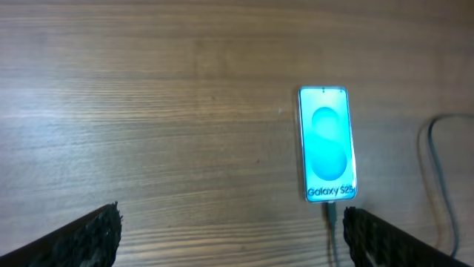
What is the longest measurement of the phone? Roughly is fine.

149 mm or so.

